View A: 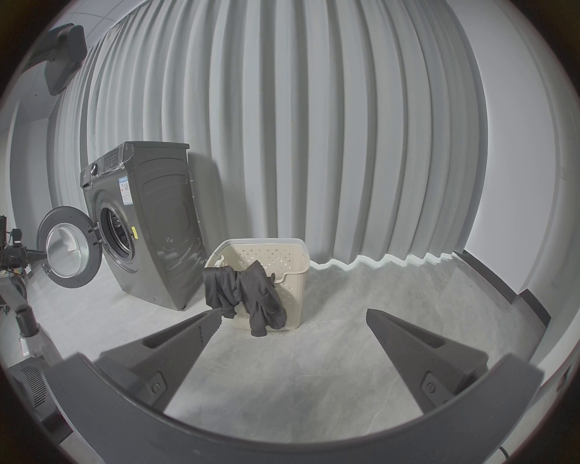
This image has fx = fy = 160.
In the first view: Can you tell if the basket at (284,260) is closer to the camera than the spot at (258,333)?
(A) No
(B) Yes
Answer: A
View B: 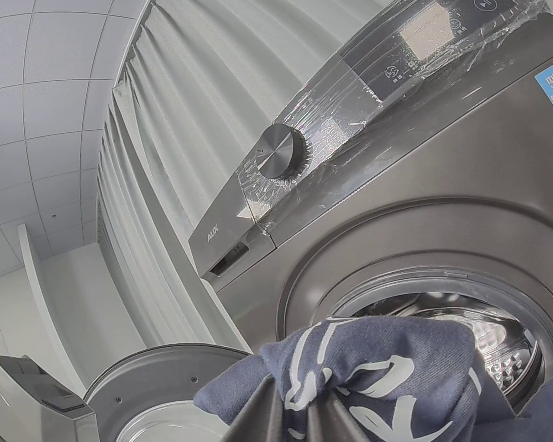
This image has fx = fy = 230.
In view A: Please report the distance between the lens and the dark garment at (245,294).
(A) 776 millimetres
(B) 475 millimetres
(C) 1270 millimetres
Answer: B
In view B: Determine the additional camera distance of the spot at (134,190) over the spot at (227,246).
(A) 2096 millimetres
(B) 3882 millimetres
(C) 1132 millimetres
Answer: C
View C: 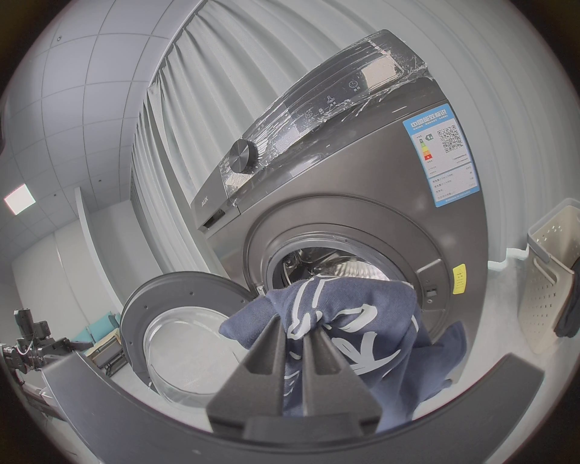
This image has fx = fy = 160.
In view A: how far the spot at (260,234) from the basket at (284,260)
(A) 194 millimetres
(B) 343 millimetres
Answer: B
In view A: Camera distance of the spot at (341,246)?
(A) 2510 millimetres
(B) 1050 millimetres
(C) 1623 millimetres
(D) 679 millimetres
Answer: B
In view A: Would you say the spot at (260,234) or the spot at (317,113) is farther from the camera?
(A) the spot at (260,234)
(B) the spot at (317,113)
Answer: A
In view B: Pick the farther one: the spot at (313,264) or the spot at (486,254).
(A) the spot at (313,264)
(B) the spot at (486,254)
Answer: A
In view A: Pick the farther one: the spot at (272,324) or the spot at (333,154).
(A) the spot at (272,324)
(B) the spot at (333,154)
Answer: B
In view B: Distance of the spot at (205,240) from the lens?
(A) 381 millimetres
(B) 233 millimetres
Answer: A
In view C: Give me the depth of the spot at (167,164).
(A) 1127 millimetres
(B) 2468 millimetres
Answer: A
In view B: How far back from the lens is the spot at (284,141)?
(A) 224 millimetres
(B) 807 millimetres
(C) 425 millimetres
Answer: A
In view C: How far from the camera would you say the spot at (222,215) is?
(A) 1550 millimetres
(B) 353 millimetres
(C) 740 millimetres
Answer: B
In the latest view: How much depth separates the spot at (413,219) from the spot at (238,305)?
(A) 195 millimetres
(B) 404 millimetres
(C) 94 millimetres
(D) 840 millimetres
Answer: A
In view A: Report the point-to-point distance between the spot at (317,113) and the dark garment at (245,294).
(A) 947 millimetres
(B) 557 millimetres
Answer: A
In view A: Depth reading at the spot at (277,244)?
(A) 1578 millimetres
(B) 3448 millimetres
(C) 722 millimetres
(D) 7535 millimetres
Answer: C
